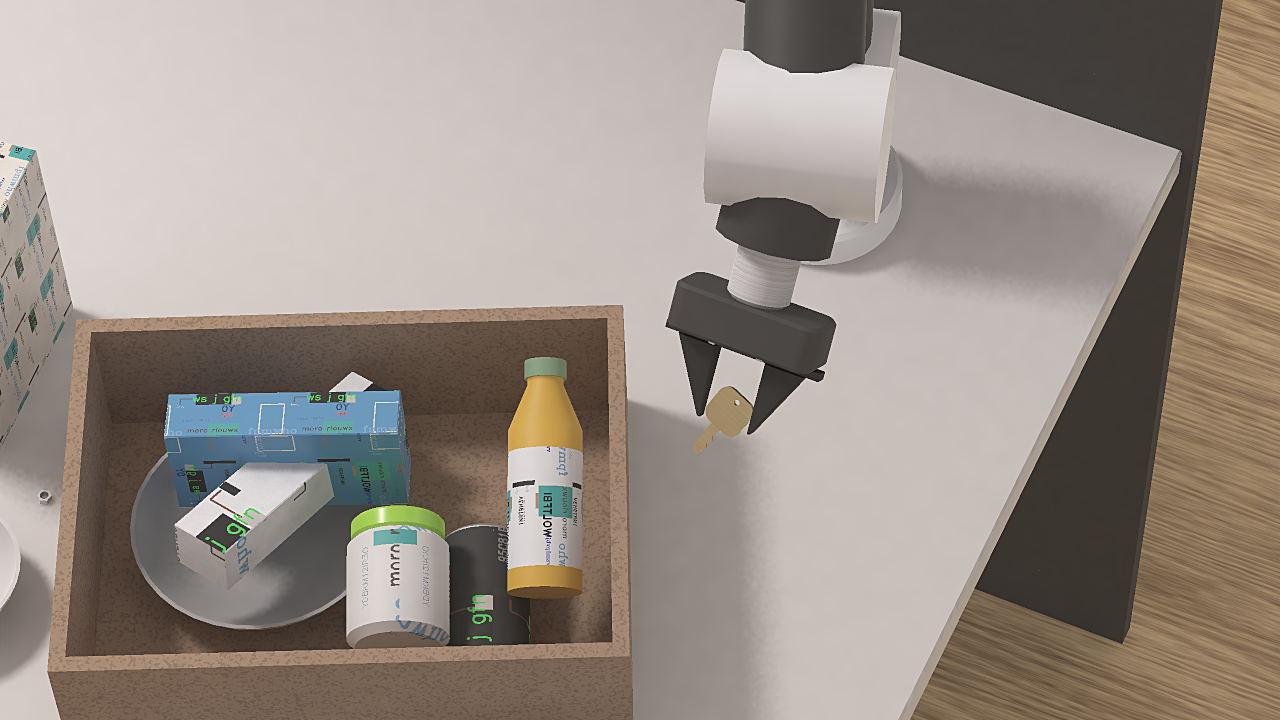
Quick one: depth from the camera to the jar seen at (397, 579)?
2.74 m
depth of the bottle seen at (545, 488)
2.77 m
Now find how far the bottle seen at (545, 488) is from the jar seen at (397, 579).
0.12 m
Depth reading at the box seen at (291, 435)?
2.80 m
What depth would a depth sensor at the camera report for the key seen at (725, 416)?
2.53 m
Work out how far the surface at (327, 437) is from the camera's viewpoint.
2.80 m
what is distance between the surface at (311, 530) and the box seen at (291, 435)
0.12 m
